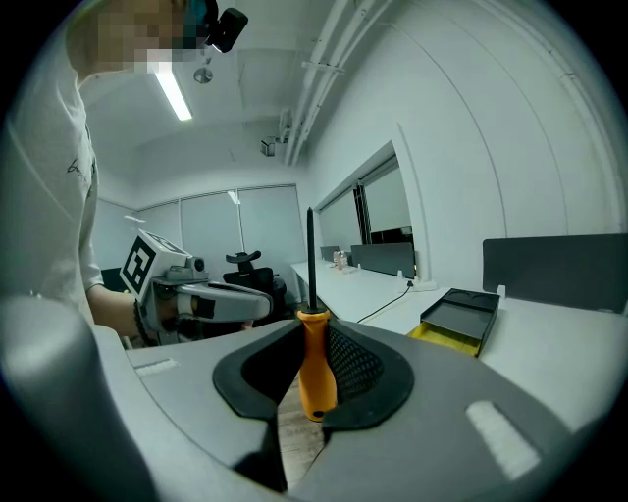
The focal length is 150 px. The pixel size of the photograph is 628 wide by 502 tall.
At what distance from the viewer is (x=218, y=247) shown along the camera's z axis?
8.139 feet

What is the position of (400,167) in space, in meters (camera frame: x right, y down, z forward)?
(0.609, -0.571, 0.887)

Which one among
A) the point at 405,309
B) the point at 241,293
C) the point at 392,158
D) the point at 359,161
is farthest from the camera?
the point at 359,161

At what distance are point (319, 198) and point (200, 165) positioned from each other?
99.12 inches

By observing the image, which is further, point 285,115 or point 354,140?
point 285,115

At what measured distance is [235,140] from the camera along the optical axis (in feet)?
8.120

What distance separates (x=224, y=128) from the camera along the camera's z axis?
237.8 cm

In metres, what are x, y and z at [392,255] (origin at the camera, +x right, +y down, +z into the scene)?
(0.584, 0.059, 1.030)

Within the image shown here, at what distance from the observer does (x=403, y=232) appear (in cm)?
119.6

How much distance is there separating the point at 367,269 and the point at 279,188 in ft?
7.675

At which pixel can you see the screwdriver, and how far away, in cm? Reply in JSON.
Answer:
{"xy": [316, 365], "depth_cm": 9.6}

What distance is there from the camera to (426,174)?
738 millimetres

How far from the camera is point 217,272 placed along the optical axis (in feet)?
8.079

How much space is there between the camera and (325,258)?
2.670 m

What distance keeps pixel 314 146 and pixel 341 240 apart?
1.798 meters

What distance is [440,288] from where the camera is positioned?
2.134ft

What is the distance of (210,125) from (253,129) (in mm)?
918

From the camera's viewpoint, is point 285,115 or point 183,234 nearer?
point 285,115
